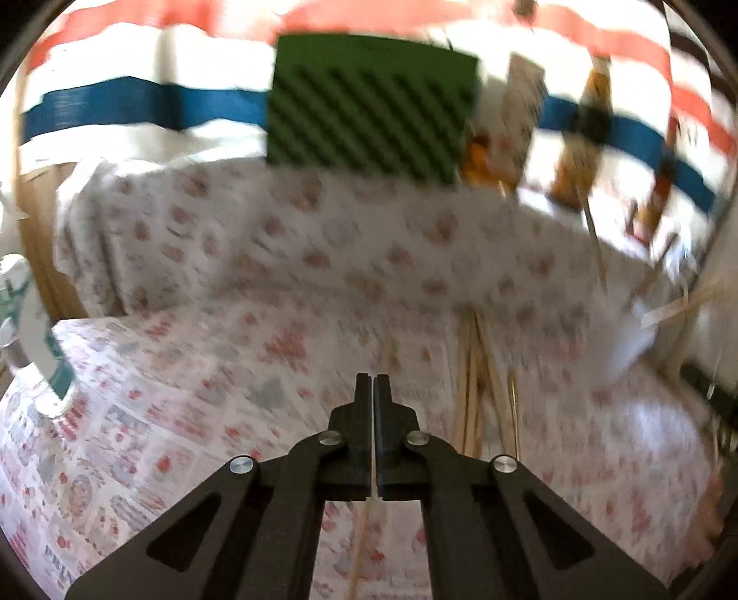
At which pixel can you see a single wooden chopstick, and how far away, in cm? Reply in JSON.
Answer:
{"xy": [364, 530], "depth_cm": 13.1}

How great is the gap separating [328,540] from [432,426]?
0.377 ft

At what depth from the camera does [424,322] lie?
0.307 m

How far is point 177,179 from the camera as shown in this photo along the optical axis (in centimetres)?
24.3

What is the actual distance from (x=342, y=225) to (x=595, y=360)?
308 millimetres

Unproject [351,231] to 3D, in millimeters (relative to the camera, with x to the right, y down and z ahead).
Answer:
(-16, -76, 270)

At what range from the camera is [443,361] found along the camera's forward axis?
26.1 cm

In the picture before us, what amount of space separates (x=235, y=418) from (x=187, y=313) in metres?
0.183

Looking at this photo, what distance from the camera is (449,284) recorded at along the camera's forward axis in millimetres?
302

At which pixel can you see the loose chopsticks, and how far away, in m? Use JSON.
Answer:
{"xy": [472, 393], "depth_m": 0.227}

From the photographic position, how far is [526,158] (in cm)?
23.4

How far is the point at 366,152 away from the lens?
8.34 inches

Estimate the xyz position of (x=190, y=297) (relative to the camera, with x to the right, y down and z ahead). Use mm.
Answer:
(-237, -15, 327)

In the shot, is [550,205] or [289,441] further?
[550,205]

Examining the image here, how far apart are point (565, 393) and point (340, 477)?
282 mm

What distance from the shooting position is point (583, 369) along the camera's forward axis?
248 millimetres

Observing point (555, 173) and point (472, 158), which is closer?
point (472, 158)

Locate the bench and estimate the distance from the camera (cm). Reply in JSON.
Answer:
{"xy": [184, 415], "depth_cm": 17.1}

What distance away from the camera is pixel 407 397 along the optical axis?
0.728ft

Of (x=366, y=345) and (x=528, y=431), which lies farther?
(x=366, y=345)
